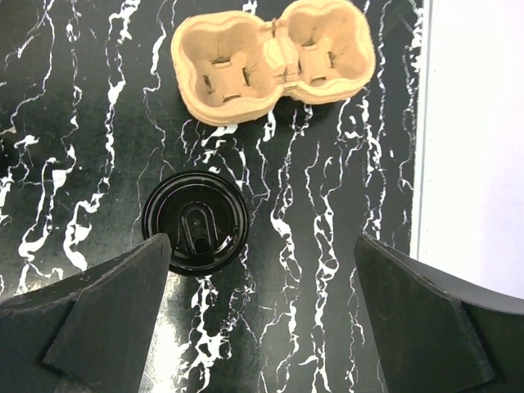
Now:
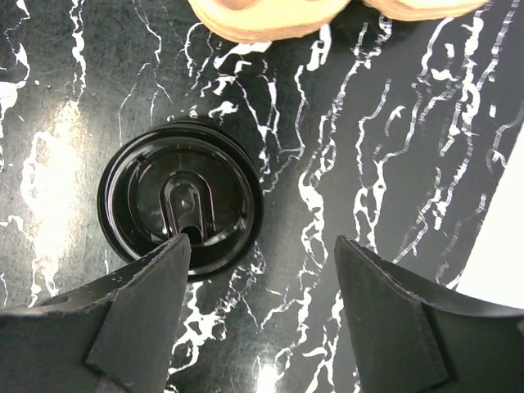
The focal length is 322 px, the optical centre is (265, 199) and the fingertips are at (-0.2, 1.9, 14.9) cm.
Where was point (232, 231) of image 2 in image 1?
[229, 242]
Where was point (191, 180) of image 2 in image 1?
[199, 206]
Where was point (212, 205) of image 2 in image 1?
[214, 222]
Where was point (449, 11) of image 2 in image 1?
[341, 96]
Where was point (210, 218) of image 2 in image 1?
[213, 231]
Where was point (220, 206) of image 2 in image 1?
[219, 223]
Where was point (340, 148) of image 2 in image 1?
[295, 189]
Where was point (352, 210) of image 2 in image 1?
[313, 233]
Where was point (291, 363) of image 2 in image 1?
[290, 374]
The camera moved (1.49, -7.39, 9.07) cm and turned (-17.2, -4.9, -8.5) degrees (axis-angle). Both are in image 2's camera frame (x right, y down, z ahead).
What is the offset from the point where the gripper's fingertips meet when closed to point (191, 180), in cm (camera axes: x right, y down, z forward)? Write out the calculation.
In image 1: (199, 206)
Lens distortion: small
Without the rotation = (199, 206) rotated by (17.2, 4.9, 8.5) degrees = (232, 100)
Parallax in y = 100 - 180 = -80 px
Pixels from centre = 100 - 199 = -99 px
Depth = (focal length · move down - pixels from centre · move ahead) / parallax = (322 · (-7.39) - (-99) · 9.07) / (-80) = (-2379.58 - (-897.93)) / (-80) = -1481.65 / (-80) = 18.5 cm
Right of the camera = (x - centre x) · depth / focal length = (191 - 265) · 18.5 / 322 = -4.3 cm
Down from the camera = (y - centre y) · depth / focal length = (180 - 199) · 18.5 / 322 = -1.1 cm
Offset = (right, down, depth) - fingertips = (-4.3, -1.1, 18.5) - (-0.2, 1.9, 14.9) = (-4.1, -3.0, 3.6) cm
Between the fingers? no
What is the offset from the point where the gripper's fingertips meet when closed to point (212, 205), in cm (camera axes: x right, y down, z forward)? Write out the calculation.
In image 1: (214, 222)
Lens distortion: small
Without the rotation = (214, 222) rotated by (17.2, 4.9, 8.5) degrees = (245, 119)
Parallax in y = 119 - 205 = -86 px
Pixels from centre = 119 - 199 = -80 px
Depth = (focal length · move down - pixels from centre · move ahead) / parallax = (322 · (-7.39) - (-80) · 9.07) / (-86) = (-2379.58 - (-725.6)) / (-86) = -1653.98 / (-86) = 19.2 cm
Right of the camera = (x - centre x) · depth / focal length = (212 - 265) · 19.2 / 322 = -3.2 cm
Down from the camera = (y - centre y) · depth / focal length = (205 - 199) · 19.2 / 322 = 0.4 cm
Offset = (right, down, depth) - fingertips = (-3.2, 0.4, 19.2) - (-0.2, 1.9, 14.9) = (-3.0, -1.5, 4.3) cm
Between the fingers? no
